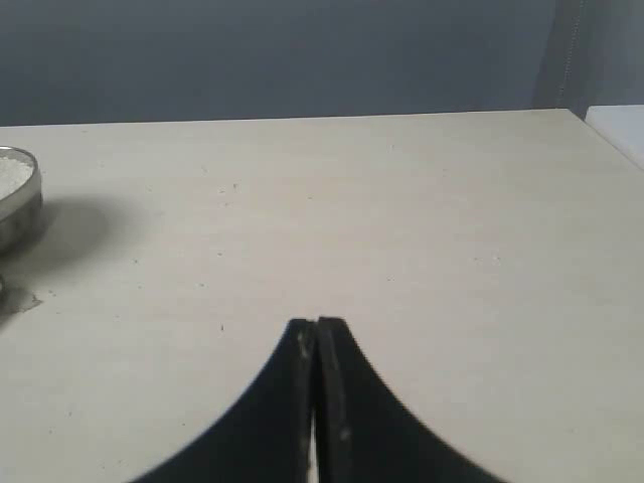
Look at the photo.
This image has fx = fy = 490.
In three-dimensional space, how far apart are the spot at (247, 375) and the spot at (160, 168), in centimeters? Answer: 31.3
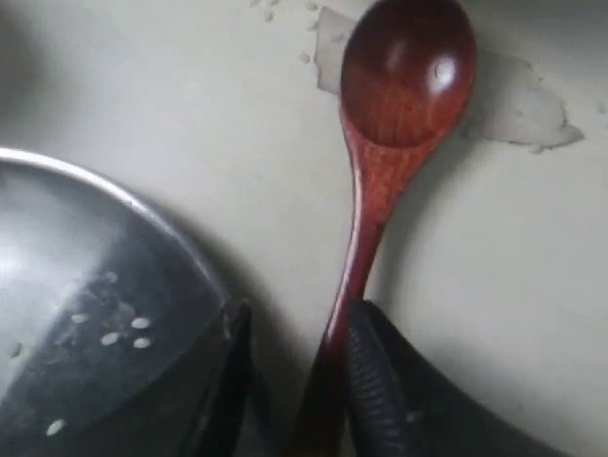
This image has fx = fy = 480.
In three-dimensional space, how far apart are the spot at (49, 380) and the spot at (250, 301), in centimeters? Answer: 6.5
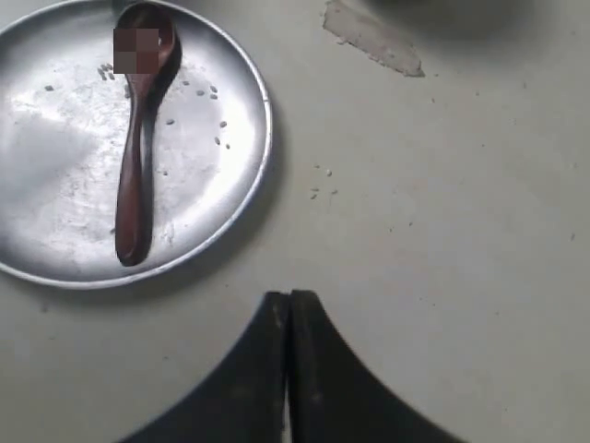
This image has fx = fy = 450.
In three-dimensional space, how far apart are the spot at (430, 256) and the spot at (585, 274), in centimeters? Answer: 10.0
